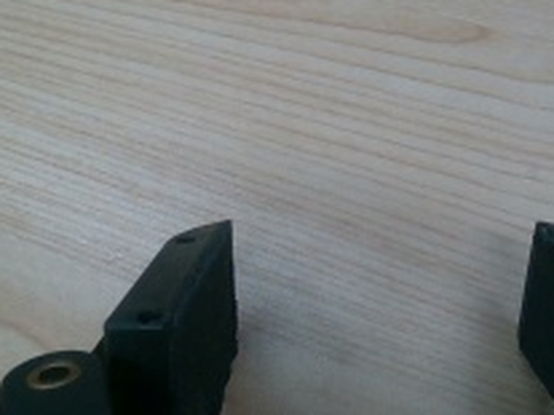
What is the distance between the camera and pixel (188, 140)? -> Close to 13.8 cm.
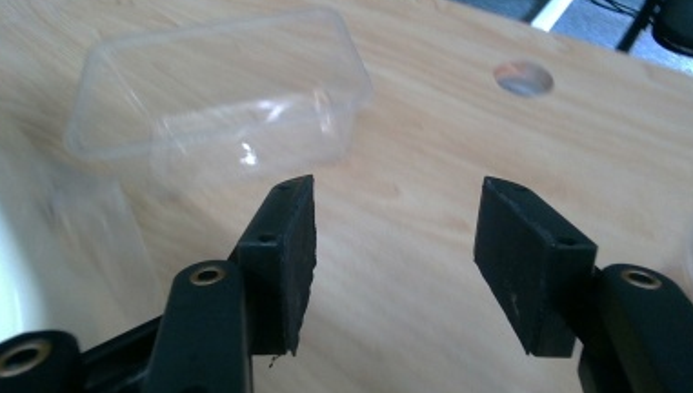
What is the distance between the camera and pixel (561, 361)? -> Close to 19.7 cm.
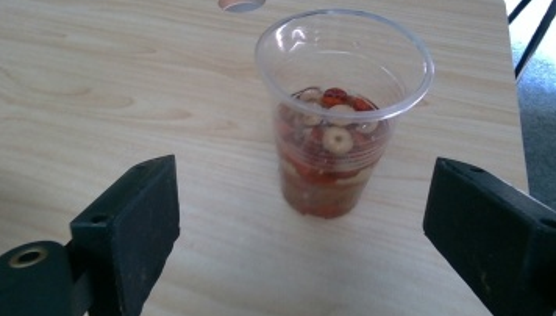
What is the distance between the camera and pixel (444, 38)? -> Close to 30.1 cm.
